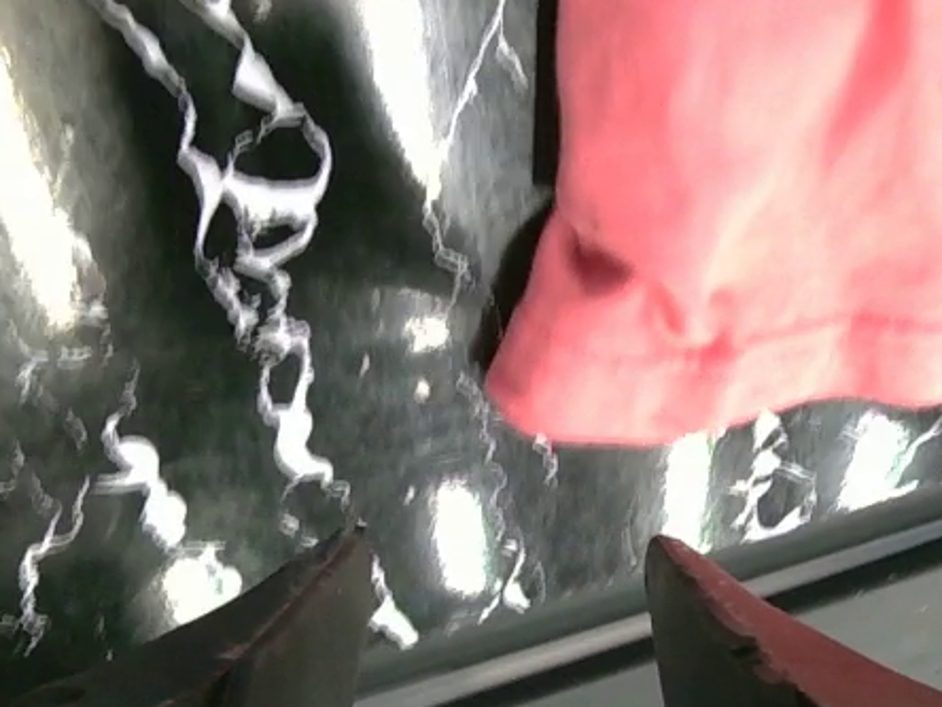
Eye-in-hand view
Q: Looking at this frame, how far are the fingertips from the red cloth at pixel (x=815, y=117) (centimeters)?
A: 11.1 cm.
